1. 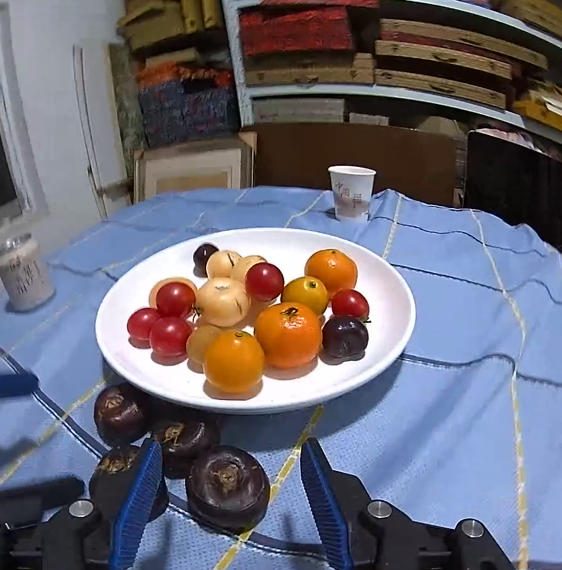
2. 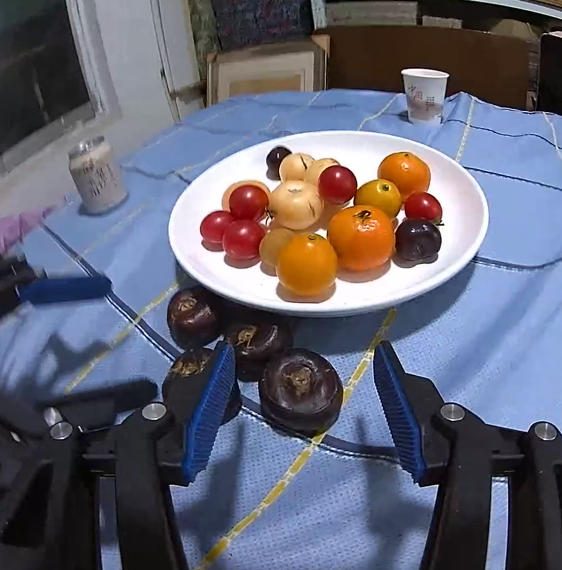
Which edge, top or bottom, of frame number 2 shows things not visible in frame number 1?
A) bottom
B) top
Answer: A
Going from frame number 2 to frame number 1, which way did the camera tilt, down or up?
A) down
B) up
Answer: B
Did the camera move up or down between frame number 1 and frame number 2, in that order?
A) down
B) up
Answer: A
